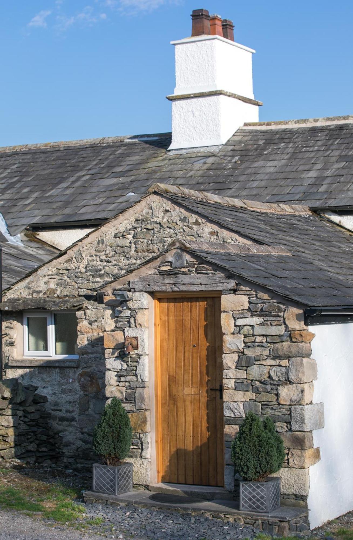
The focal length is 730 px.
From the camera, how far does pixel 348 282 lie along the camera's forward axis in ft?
29.4

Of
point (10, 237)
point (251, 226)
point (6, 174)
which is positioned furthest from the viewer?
point (6, 174)

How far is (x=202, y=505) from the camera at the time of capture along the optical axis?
24.2ft

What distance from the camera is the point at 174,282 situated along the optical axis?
314 inches

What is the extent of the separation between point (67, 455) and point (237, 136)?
9.09 metres

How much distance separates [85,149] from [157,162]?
283 centimetres

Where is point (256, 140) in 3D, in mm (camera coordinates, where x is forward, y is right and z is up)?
(16406, 1799, 2915)

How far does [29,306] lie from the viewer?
436 inches

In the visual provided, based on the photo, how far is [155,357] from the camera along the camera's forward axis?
27.0 feet

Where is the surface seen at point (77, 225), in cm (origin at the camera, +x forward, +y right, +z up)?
(1453, -196, 88)

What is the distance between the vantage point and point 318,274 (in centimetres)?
868

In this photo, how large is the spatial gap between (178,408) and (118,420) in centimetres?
69

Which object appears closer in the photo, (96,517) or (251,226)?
(96,517)

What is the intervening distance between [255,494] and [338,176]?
798 centimetres

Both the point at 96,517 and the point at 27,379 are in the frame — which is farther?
the point at 27,379

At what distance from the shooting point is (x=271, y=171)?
1455 cm

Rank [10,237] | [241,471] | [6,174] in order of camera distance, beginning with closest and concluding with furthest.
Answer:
1. [241,471]
2. [10,237]
3. [6,174]

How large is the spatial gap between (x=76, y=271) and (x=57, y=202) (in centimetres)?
501

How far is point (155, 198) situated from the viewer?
10.2m

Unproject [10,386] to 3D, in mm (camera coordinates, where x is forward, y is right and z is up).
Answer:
(10383, -2363, -1657)

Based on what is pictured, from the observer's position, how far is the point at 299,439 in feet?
23.4

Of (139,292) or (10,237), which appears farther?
(10,237)

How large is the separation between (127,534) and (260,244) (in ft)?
12.8
